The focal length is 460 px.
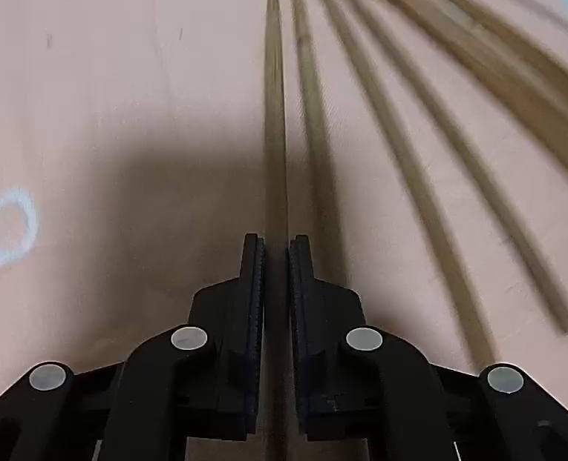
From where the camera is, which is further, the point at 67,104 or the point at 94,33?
the point at 94,33

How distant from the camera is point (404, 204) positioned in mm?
159

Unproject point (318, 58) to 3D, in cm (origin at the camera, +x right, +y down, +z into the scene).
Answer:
(1.5, -7.5, 19.0)

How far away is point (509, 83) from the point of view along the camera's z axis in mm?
192

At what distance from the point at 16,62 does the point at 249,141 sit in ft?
0.395

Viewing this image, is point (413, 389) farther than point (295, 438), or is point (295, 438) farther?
point (295, 438)

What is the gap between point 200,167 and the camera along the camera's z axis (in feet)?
0.524

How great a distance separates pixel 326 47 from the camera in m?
0.193

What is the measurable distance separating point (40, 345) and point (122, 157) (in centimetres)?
7.4

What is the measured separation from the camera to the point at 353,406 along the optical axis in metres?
0.073

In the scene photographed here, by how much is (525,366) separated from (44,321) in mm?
154

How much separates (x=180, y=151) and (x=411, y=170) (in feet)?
0.280

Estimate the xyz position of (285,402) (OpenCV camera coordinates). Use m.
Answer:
(0.001, 0.050, 0.125)

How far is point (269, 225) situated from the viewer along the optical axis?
15.1cm

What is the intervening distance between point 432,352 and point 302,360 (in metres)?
0.070

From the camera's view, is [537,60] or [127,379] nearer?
[127,379]

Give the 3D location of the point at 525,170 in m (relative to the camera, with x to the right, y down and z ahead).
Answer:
(0.099, -0.021, 0.169)

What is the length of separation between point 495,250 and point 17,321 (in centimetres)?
16.2

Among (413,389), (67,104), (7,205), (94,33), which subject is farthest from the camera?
(94,33)

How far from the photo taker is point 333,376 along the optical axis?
0.258 ft

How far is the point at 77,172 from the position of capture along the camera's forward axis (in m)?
0.154

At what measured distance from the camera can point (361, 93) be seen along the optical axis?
0.181 metres

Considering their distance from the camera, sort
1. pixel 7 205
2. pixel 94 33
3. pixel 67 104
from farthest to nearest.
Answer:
pixel 94 33
pixel 67 104
pixel 7 205
